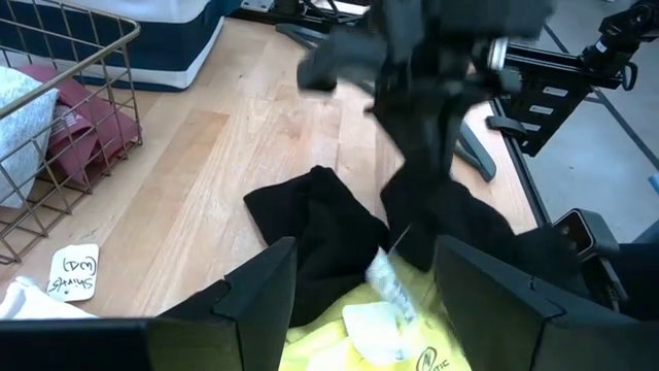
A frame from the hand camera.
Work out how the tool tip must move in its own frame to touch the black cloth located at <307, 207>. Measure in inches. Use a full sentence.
In the end effector's own frame, reaching the black cloth located at <307, 207> takes a move of 1.2 in left, 2.0 in down and 6.0 in forward.
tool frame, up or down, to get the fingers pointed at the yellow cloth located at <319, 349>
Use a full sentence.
For pointing at the yellow cloth located at <319, 349>, the required vertical shift in the gripper's own frame is down.
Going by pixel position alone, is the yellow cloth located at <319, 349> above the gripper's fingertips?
No.
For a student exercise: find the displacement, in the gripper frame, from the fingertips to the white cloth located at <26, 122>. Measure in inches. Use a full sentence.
The three-part move needed to put the fingertips on the white cloth located at <26, 122> is 9.5 in left, 0.7 in up and 6.1 in forward.
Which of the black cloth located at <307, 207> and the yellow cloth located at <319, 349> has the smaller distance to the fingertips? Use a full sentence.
Considering the black cloth located at <307, 207> and the yellow cloth located at <319, 349>, the one nearest the gripper tips turns out to be the yellow cloth.
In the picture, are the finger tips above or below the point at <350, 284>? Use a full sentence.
In the picture, the finger tips are above the point at <350, 284>.
